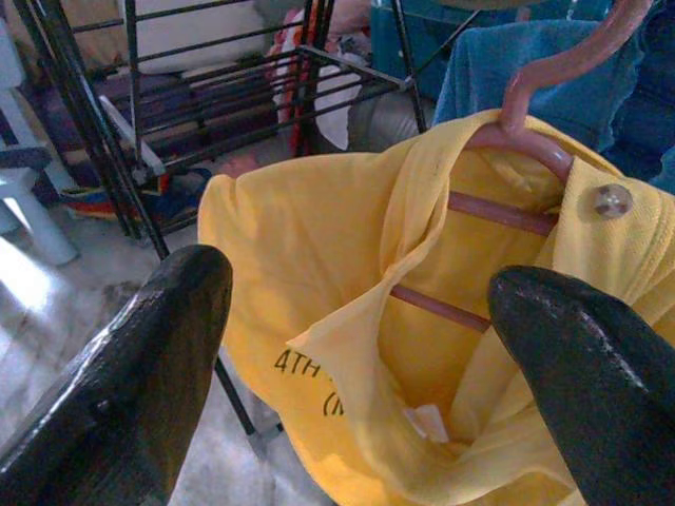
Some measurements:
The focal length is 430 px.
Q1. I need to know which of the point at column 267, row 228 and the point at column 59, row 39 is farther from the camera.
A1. the point at column 59, row 39

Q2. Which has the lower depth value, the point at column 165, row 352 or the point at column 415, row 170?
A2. the point at column 165, row 352

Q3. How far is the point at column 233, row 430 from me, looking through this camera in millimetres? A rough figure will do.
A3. approx. 792 mm

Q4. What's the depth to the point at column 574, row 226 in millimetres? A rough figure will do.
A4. approx. 152 mm

